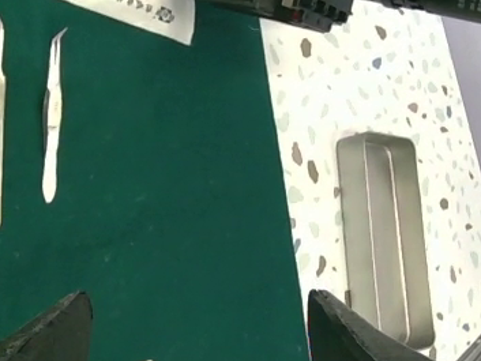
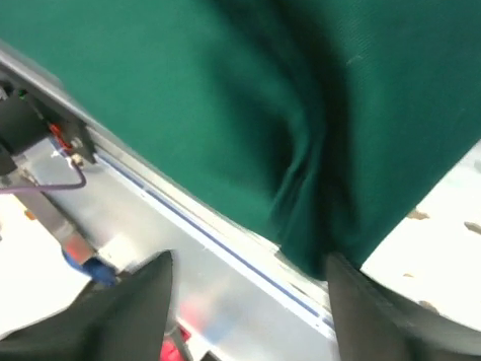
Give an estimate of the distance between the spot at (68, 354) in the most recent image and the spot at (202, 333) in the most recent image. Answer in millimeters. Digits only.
764
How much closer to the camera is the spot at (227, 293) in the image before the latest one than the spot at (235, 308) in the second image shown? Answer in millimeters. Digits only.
138
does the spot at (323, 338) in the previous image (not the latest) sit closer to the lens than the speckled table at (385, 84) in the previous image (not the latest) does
yes
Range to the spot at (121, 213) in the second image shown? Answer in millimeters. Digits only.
598
